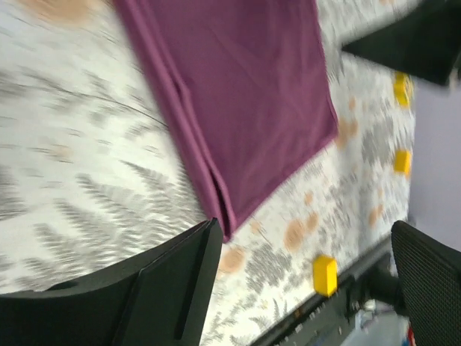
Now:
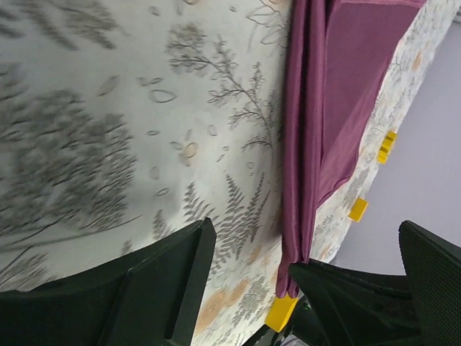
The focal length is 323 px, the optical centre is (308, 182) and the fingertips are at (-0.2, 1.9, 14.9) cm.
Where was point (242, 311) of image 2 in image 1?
[258, 277]
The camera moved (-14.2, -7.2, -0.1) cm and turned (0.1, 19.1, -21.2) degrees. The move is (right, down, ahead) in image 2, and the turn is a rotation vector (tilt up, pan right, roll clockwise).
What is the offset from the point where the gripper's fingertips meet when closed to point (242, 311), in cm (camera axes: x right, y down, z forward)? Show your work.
Same point in image 1: (258, 277)
Lens distortion: small
With the camera's turn undone = (258, 277) rotated by (-0.1, -19.1, 21.2) degrees = (102, 241)
Parallax in x = 102 − 242 = -140 px
Pixels from centre = 102 − 308 = -206 px
Depth = (focal length × move right − pixels from centre × move ahead) ÷ parallax = (323 × (-14.2) − (-206) × (-0.1)) ÷ (-140) = (-4586.6 − 20.6) ÷ (-140) = -4607.2 ÷ (-140) = 32.9 cm
Right of the camera = (x − centre x) × depth ÷ focal length = (242 − 308) × 32.9 ÷ 323 = -6.7 cm
Down from the camera = (y − centre y) × depth ÷ focal length = (311 − 182) × 32.9 ÷ 323 = 13.1 cm
Offset = (right, down, depth) − fingertips = (-6.7, 13.1, 32.9) − (-0.2, 1.9, 14.9) = (-6.5, 11.2, 18.0) cm
Is that point where the fingertips would close? no
